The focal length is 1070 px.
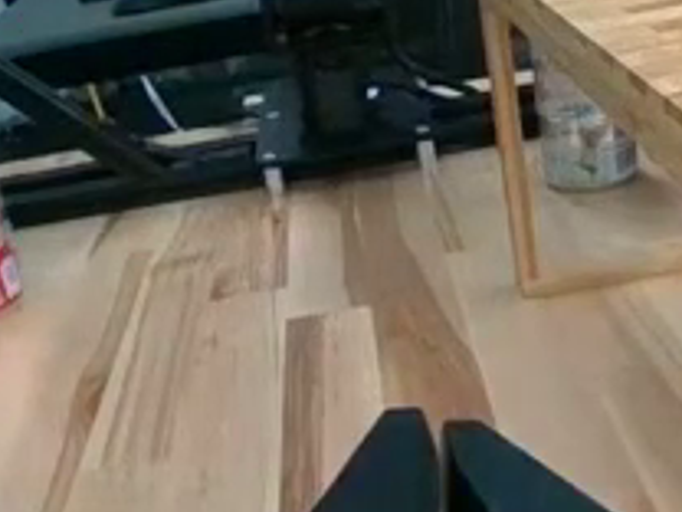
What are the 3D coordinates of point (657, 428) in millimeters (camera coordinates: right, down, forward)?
(122, 66, 405)

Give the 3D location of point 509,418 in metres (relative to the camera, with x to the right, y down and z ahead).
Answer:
(0.069, 0.066, 0.430)

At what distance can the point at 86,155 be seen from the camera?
31.84 inches

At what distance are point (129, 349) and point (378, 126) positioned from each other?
0.932ft

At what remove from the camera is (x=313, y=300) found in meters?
0.566

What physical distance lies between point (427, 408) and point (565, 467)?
74 mm

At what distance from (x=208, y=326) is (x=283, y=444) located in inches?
5.21

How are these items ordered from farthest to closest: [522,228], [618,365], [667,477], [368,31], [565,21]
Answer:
[368,31] > [522,228] > [618,365] > [667,477] > [565,21]

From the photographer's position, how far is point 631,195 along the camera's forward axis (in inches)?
24.21

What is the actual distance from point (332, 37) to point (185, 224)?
16.3 centimetres

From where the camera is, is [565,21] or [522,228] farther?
[522,228]

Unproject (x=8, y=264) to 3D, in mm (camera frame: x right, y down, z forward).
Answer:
(-192, 5, 619)

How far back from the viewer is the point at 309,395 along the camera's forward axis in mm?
475

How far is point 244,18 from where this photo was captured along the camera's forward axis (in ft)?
3.717

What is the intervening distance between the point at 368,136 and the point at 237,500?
1.272 feet

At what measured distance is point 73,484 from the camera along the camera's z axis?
0.443 m

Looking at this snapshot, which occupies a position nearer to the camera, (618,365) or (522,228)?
(618,365)

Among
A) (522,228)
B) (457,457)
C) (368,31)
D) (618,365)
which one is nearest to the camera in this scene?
(457,457)

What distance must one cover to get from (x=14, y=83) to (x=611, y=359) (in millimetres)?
461

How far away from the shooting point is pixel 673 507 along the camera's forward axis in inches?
14.23

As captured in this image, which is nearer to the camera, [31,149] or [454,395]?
[454,395]

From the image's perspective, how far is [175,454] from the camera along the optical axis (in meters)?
0.448

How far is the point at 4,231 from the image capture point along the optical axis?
24.37 inches
